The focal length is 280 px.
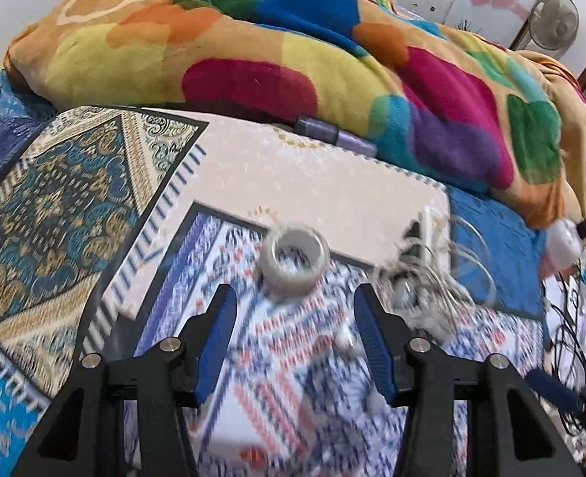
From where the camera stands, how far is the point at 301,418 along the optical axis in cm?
13.0

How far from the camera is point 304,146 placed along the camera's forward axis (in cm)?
21.8

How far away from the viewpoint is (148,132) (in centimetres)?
20.2

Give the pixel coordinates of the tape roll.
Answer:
(294, 263)

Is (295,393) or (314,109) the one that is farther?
(314,109)

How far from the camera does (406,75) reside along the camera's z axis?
0.822ft

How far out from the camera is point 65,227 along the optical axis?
15.1cm

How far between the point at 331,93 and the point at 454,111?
5.36 inches

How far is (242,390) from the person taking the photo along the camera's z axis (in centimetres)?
13.3

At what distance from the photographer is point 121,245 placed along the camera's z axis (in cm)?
15.5

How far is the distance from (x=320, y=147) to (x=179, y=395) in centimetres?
20.3

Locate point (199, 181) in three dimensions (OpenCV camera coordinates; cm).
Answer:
(-6.6, -4.0, 18.6)

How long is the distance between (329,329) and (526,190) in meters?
0.318

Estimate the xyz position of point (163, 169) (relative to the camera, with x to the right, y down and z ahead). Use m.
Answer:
(-0.096, -0.050, 0.188)

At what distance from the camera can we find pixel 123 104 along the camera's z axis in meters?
0.232

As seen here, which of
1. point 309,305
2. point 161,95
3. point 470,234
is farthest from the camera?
point 161,95

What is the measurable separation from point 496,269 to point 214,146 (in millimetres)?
263

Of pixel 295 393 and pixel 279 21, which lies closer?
pixel 295 393
